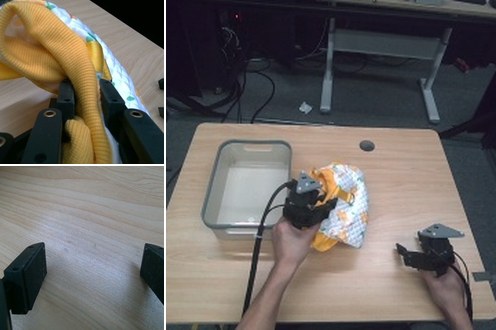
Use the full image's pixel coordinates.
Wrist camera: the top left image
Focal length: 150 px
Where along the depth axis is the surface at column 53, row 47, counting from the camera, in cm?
around 8.7 centimeters

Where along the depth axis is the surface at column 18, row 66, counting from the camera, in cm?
around 9.0 centimeters

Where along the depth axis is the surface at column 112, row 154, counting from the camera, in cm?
around 7.3 centimeters

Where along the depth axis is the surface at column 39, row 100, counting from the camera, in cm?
around 22.8 centimeters

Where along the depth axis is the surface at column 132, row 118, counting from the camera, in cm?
around 6.9 centimeters

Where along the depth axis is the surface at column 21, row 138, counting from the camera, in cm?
around 6.5 centimeters

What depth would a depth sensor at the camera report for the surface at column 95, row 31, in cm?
around 39.5 centimeters

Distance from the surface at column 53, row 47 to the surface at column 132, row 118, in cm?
around 5.8 centimeters

